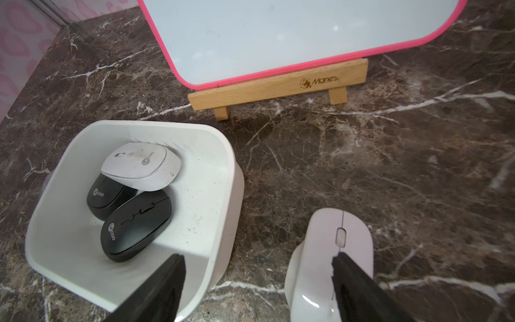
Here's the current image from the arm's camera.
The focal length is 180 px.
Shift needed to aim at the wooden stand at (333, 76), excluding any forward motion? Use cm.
7.4 right / 7.9 up
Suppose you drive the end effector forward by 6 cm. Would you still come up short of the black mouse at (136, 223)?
yes
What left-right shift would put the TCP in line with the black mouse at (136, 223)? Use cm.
14.2 left
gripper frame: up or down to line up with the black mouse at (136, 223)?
down
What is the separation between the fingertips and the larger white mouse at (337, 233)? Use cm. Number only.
9.8
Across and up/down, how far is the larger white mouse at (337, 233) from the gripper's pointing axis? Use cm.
7.2 right / 3.7 down
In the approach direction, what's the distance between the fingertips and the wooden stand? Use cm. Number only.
13.0
